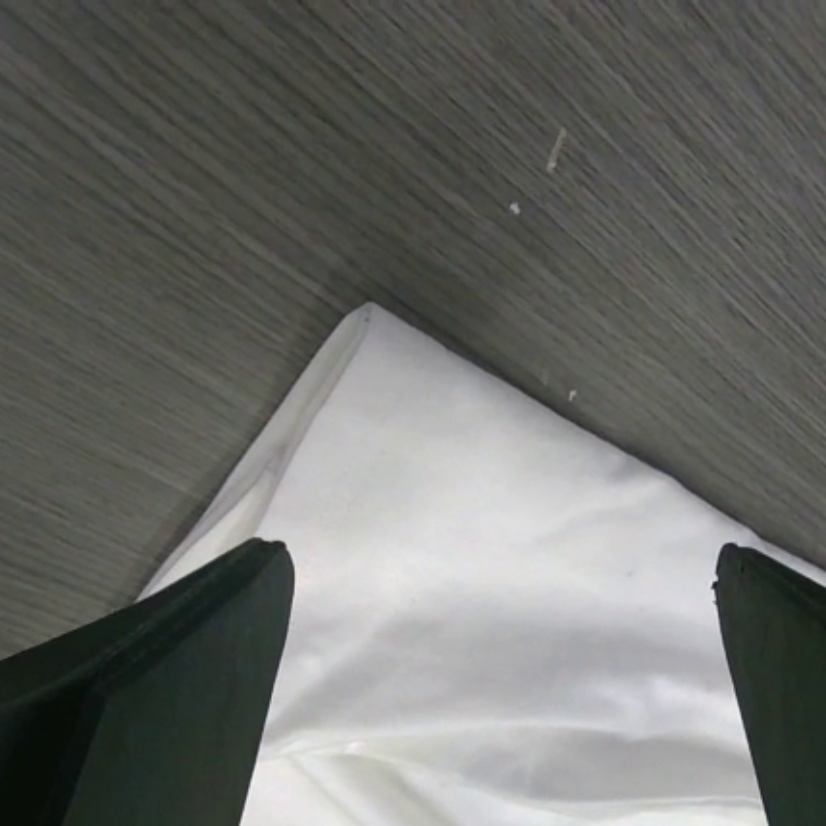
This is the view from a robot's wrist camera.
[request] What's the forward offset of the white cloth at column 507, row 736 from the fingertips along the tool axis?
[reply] about 1.5 centimetres
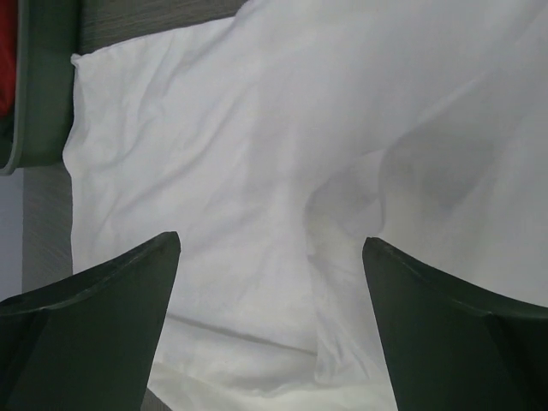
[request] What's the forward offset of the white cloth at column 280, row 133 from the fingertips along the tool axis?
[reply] about 9.9 centimetres
